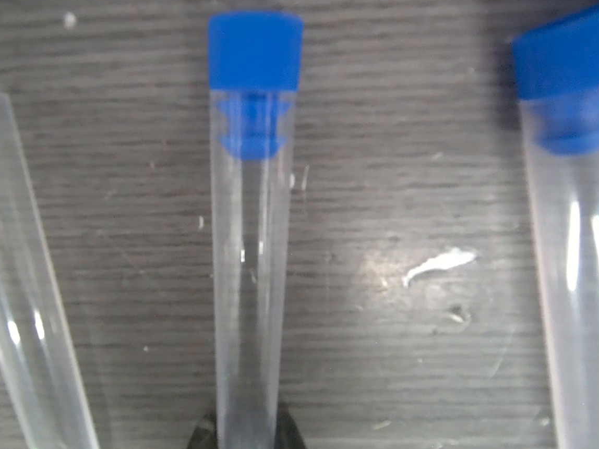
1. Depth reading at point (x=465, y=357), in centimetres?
approx. 9.3 centimeters
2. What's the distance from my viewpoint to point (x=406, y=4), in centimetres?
approx. 6.8 centimeters
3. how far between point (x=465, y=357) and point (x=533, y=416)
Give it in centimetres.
approx. 2.6 centimeters
